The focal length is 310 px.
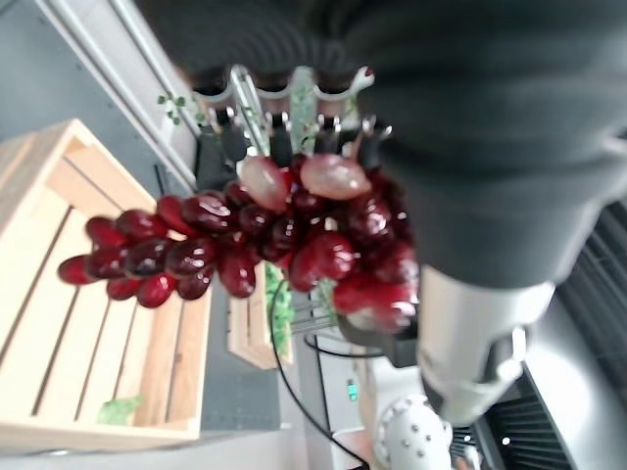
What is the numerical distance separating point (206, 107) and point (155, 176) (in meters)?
0.67

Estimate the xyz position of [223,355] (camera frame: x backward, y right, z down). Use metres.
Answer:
(-0.790, -0.247, 0.265)

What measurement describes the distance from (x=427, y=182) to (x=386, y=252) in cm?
7.8

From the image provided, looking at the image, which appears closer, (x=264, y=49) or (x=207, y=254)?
(x=264, y=49)

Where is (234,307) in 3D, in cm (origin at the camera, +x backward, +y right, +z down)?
(-90.5, -25.2, 16.3)

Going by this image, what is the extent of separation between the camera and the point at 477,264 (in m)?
0.07

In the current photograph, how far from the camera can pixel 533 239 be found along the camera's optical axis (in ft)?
0.22

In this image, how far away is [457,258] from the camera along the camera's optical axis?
76mm

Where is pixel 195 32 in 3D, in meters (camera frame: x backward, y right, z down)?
(-0.081, -0.033, -0.058)

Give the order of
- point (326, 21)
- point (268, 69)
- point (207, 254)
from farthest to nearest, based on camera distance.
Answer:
1. point (207, 254)
2. point (268, 69)
3. point (326, 21)

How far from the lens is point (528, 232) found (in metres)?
0.07

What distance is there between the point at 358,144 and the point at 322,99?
30mm

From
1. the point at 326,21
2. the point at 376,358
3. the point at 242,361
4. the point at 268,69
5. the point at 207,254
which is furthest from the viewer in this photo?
the point at 242,361

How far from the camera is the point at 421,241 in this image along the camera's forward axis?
0.08 metres

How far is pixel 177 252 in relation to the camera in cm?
14.3

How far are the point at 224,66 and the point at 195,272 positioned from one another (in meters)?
0.09

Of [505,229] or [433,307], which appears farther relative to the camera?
[433,307]

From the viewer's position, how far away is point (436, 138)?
0.06m

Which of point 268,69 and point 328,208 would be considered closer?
point 268,69

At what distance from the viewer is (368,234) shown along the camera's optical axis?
0.14 meters

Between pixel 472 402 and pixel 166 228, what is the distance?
0.515 feet

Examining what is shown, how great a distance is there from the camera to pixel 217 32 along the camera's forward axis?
0.08 metres

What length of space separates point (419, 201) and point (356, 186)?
71 millimetres
